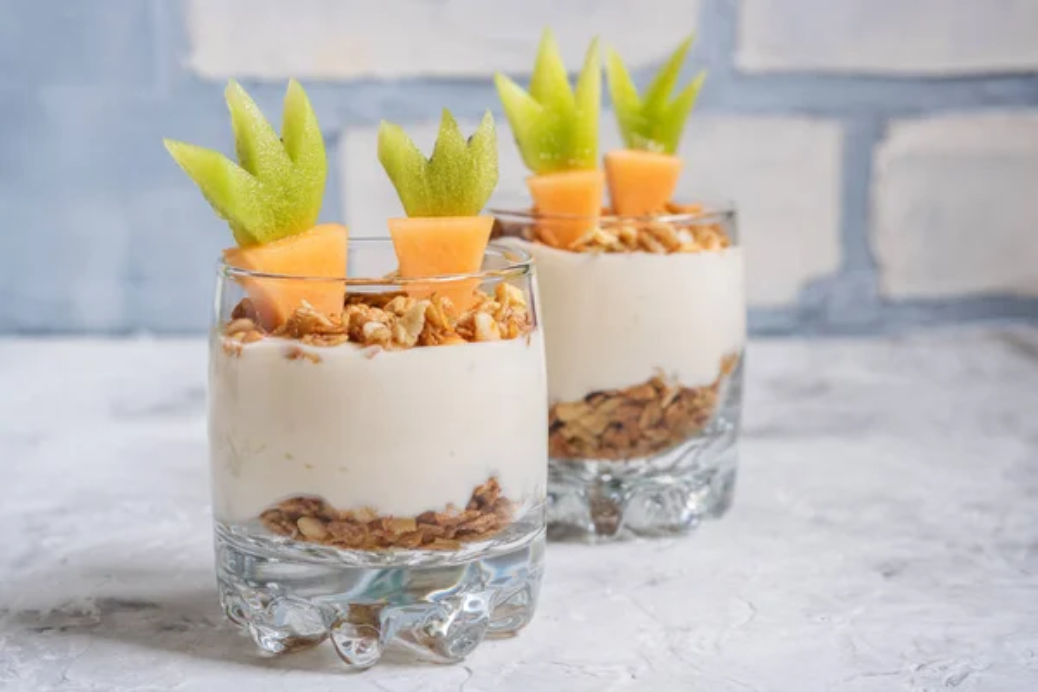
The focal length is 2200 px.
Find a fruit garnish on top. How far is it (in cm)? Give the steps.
Position in the image: (274, 205)
Endpoints: (236, 82), (301, 303)
Span in the image = √((301 - 236)² + (303 - 82)²) = 230 px
Actual span ≈ 5.4 cm
Depth = focal length × actual span / span in the image = 2200 × 5.4 / 230 = 51.7 cm
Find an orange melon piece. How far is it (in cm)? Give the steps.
Position in the image: (294, 263)
Endpoints: (246, 289), (345, 256)
Span in the image = √((345 - 246)² + (289 - 256)²) = 104 px
Actual span ≈ 2.4 cm
Depth = focal length × actual span / span in the image = 2200 × 2.4 / 104 = 50.8 cm
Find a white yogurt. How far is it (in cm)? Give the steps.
Position in the image: (376, 424)
Endpoints: (210, 435), (545, 417)
Span in the image = √((545 - 210)² + (435 - 417)²) = 335 px
Actual span ≈ 7.7 cm
Depth = focal length × actual span / span in the image = 2200 × 7.7 / 335 = 50.6 cm
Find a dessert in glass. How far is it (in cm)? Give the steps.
Position in the image: (369, 398)
Endpoints: (296, 87), (410, 653)
Span in the image = √((410 - 296)² + (653 - 87)²) = 577 px
Actual span ≈ 13.5 cm
Depth = focal length × actual span / span in the image = 2200 × 13.5 / 577 = 51.5 cm
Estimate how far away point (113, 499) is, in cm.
65.7
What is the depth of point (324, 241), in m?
0.52
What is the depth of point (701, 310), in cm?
61.6
